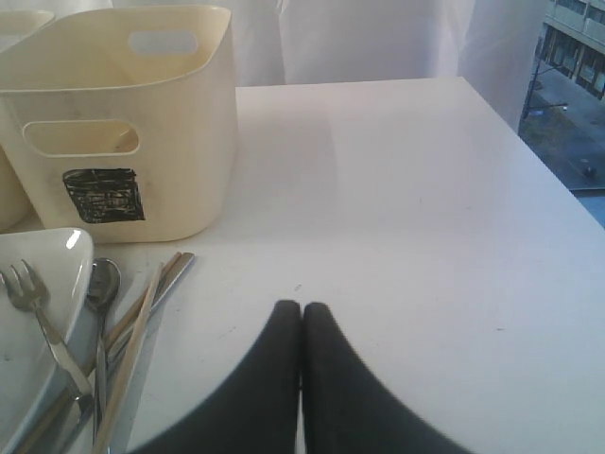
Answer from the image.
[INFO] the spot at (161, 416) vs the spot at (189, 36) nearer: The spot at (161, 416)
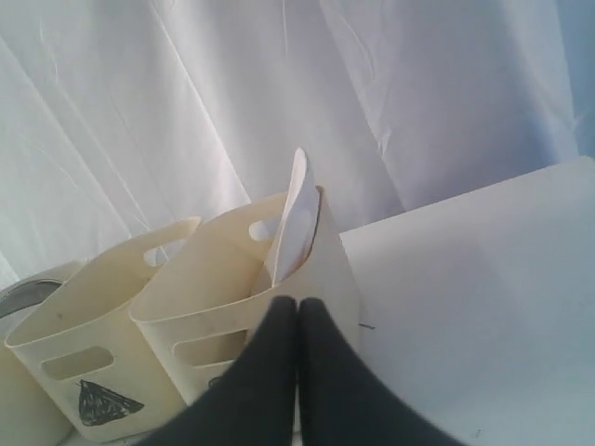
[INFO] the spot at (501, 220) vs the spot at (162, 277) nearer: The spot at (162, 277)
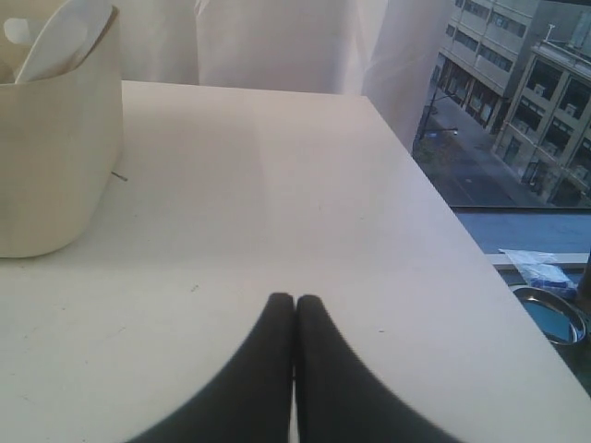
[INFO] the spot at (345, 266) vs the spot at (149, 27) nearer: The spot at (345, 266)
